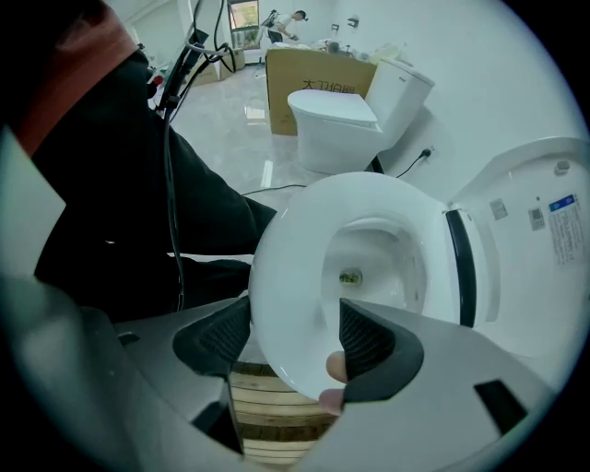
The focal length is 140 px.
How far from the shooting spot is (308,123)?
0.56 metres

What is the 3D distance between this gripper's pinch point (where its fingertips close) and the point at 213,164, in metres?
1.11

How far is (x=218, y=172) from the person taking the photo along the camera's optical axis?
850mm

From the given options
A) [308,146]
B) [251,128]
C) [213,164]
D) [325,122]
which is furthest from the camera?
[251,128]

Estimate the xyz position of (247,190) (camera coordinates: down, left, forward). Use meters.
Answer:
(-0.261, 0.291, 0.818)

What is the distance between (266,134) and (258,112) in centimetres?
44.1

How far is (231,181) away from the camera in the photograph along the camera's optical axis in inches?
32.75

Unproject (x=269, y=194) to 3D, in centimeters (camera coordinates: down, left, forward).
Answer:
(-23.3, 15.0, 81.9)

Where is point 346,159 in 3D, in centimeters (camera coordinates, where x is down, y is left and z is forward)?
(-43.6, -30.7, 74.0)

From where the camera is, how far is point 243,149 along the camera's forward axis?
3.054ft

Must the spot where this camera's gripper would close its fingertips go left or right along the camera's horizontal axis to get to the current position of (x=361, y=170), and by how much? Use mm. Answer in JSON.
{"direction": "right", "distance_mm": 452}

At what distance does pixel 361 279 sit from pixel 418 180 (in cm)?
58.3

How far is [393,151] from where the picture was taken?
0.70 m

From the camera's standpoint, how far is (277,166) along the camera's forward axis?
0.89 metres

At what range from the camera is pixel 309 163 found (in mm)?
839

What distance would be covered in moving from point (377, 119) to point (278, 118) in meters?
0.70

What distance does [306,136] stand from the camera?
0.65 meters

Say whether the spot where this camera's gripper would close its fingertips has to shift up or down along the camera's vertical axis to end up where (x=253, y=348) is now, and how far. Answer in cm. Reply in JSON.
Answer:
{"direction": "down", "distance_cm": 53.7}

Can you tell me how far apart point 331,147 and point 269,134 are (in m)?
0.64

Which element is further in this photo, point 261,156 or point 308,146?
point 261,156

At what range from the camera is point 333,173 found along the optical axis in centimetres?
88.2

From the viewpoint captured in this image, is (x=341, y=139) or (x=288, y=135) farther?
(x=288, y=135)

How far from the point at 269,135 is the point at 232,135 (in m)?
0.33

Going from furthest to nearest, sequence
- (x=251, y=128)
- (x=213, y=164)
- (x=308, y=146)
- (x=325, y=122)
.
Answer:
(x=251, y=128), (x=213, y=164), (x=308, y=146), (x=325, y=122)

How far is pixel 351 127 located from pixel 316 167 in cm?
34.5

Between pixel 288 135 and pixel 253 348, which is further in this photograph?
pixel 288 135

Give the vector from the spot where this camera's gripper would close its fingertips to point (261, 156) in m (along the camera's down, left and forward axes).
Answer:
(-0.604, 0.232, 0.811)
